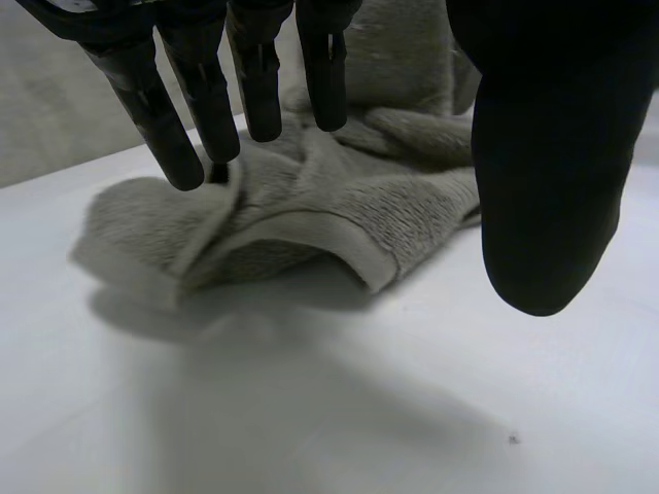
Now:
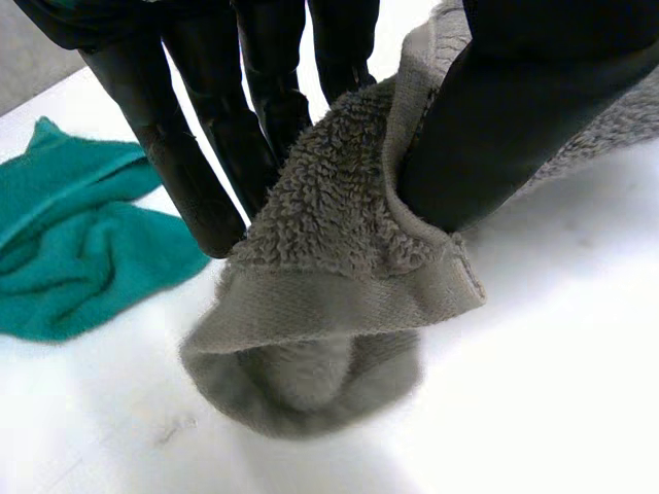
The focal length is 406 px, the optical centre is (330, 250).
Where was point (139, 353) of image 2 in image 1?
out of view
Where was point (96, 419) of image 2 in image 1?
out of view
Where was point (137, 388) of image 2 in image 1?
out of view
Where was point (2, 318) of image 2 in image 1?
out of view
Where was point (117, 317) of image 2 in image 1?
out of view
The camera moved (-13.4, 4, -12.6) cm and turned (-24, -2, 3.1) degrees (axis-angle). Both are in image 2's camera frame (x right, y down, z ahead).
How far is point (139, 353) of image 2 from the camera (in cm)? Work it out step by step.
In image 1: out of view, so can't triangulate
Depth by eye ≈ 27.4 cm
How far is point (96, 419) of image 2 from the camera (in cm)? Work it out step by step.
In image 1: out of view, so can't triangulate
Depth by eye ≈ 25.3 cm
